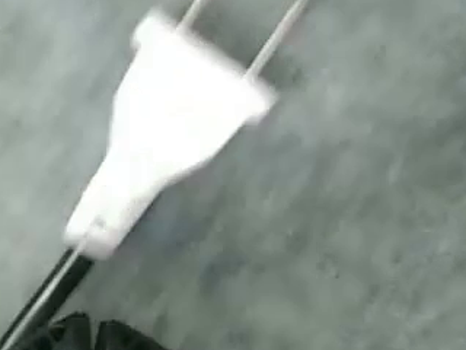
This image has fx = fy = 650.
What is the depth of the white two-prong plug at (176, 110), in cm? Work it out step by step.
True span ≈ 2.1 cm
Endpoints: (116, 89), (236, 131)
Span in pixels = √((236 - 116)² + (131 - 89)²) = 127 px
Distance from the camera = focal length · true span / span in pixels = 650 · 2.1 / 127 = 10.7 cm
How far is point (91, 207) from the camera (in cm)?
11.1
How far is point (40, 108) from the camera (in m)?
0.116
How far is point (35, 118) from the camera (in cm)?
11.6
